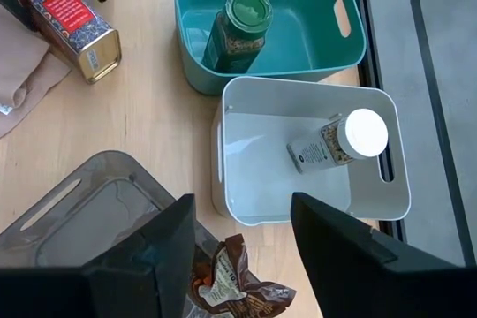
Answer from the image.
Question: After swapping the green jar at [243, 21] with the white-capped jar at [351, 140], is the green jar at [243, 21] on the right or left side of the white-capped jar at [351, 140], as seen by the camera?
Answer: Right

Question: If you counted objects on each side of the photo's vertical midline, which side's count, right or left, would include the white-capped jar at [351, 140]?
Answer: Right

Question: In standard image coordinates, where y grows downward, which of the green jar at [243, 21] or the brown sachet at [232, 297] has the larger y value?
Answer: The brown sachet

Question: If the tin at [71, 26] had to be moved to sit on the centre marker, should it go left or right?
Answer: Right

